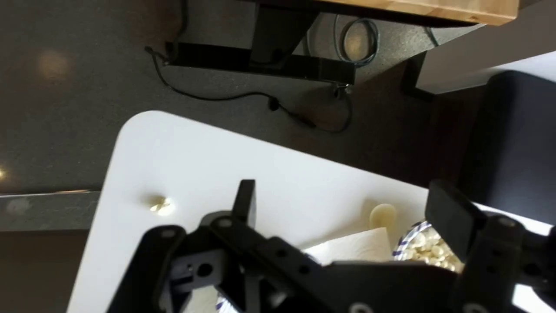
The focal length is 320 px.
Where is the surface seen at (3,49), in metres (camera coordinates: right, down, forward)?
(-0.916, -0.357, 1.058)

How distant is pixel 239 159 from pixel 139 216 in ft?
0.47

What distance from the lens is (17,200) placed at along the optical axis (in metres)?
1.09

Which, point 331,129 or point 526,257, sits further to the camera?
point 331,129

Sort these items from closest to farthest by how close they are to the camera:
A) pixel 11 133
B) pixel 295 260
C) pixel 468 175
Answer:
pixel 295 260 < pixel 468 175 < pixel 11 133

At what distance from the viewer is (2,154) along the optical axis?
3.536 ft

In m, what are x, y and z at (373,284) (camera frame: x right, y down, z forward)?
(0.025, 0.035, 0.087)

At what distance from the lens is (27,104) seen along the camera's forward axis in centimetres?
107.6

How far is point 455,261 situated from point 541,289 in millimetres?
384

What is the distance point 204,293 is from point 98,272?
135mm

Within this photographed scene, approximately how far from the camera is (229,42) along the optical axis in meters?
1.13

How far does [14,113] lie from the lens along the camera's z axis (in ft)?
3.53

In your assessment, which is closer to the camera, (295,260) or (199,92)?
(295,260)

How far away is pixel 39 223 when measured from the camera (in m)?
1.10

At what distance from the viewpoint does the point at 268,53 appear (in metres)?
0.79

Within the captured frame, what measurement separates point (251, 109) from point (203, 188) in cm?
75.8

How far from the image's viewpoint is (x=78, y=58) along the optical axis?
3.539 ft

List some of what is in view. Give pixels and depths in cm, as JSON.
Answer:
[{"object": "napkin", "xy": [358, 248], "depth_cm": 43.7}, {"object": "table", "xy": [195, 161], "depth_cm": 40.7}, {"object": "white spoon", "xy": [383, 215], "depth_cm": 43.9}]
